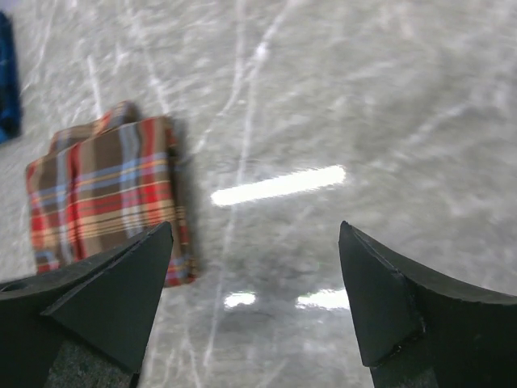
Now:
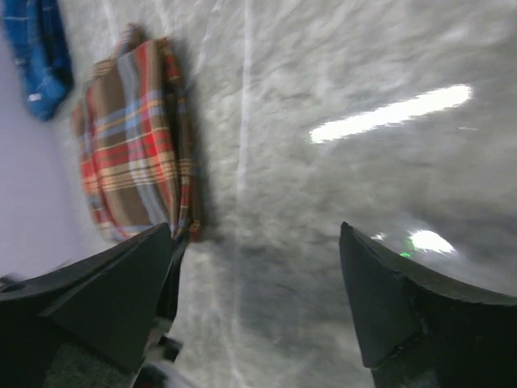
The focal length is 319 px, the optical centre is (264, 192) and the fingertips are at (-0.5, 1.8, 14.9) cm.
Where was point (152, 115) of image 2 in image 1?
[155, 171]
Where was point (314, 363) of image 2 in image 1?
[285, 369]
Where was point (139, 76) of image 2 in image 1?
[142, 141]
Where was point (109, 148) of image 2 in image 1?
[96, 198]
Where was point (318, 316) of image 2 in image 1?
[291, 332]
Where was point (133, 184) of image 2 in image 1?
[122, 229]
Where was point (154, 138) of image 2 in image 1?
[155, 188]
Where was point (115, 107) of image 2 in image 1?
[108, 164]
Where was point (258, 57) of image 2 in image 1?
[253, 152]
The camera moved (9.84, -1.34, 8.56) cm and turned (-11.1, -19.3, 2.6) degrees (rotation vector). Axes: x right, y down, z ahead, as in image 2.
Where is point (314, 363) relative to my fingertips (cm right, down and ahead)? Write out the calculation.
Match in image 1: (285, 369)
Lens distortion: small
Without the rotation = (285, 369) rotated by (11.1, 19.3, -2.6) degrees = (400, 302)
Disparity in x = 400 - 314 = 86 px
Pixels from centre = 400 - 264 = 136 px
Depth = (focal length * move right - pixels from centre * move ahead) / disparity = (319 * 9.84 - 136 * 8.56) / 86 = (3138.96 - 1164.16) / 86 = 1974.8 / 86 = 23.0 cm
Right of the camera: about 3.6 cm
Down from the camera: about 12.5 cm
From the fingertips = (right, down, depth) - fingertips = (3.6, 12.5, 23.0) - (-0.5, 1.8, 14.9) = (4.1, 10.7, 8.1) cm
Between the fingers? no
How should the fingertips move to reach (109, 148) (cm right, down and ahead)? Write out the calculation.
Match in image 1: (96, 198)
Lens distortion: small
Without the rotation = (96, 198) rotated by (11.1, 19.3, -2.6) degrees = (215, 142)
Disparity in x = 215 - 109 = 106 px
Pixels from centre = 215 - 264 = -49 px
Depth = (focal length * move right - pixels from centre * move ahead) / disparity = (319 * 9.84 - (-49) * 8.56) / 106 = (3138.96 - (-419.44)) / 106 = 3558.4 / 106 = 33.6 cm
Right of the camera: about -16.5 cm
Down from the camera: about -4.7 cm
From the fingertips = (right, down, depth) - fingertips = (-16.5, -4.7, 33.6) - (-0.5, 1.8, 14.9) = (-16.0, -6.5, 18.7) cm
Between the fingers? no
